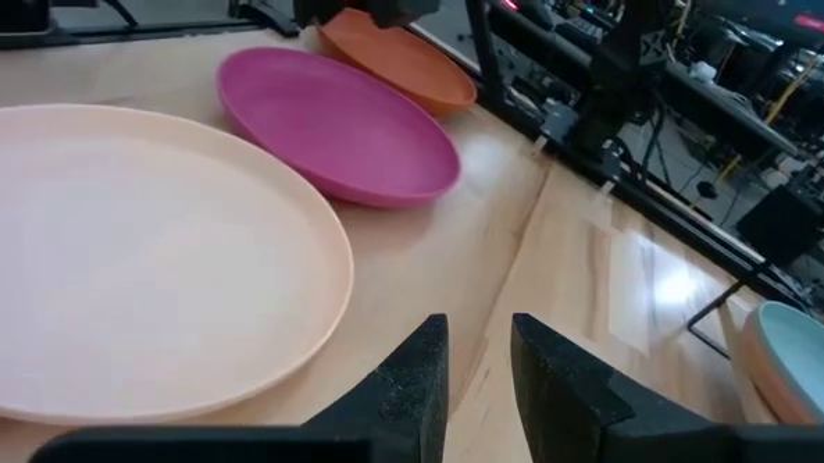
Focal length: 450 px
Q: how far r the fingers from the cream plate at (138, 264)
Reply in plain English.
A: roughly 6.9 inches
